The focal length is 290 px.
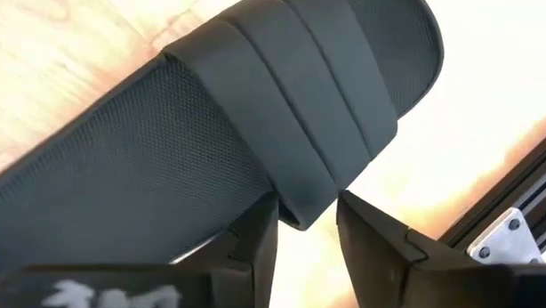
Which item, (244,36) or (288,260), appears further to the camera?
(288,260)

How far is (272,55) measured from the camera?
117mm

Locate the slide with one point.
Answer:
(216, 109)

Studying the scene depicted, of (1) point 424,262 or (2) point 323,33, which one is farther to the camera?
(2) point 323,33

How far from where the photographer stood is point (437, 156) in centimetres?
20.3

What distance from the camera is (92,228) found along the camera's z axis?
0.475ft

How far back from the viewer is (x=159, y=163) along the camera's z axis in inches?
5.74

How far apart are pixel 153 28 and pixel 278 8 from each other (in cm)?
6.5

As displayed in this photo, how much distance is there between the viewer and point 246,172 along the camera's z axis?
0.155m

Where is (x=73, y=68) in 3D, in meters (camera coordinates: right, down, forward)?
(-0.094, -0.040, 0.136)

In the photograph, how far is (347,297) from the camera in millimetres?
222

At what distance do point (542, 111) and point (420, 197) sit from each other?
0.386ft

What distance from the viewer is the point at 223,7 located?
143 mm

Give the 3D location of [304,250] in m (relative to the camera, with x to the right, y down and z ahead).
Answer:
(0.022, 0.067, 0.200)

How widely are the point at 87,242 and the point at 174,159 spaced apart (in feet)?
0.198

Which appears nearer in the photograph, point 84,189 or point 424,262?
point 424,262

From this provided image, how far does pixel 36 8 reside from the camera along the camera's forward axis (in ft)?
0.414

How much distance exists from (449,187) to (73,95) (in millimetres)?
247
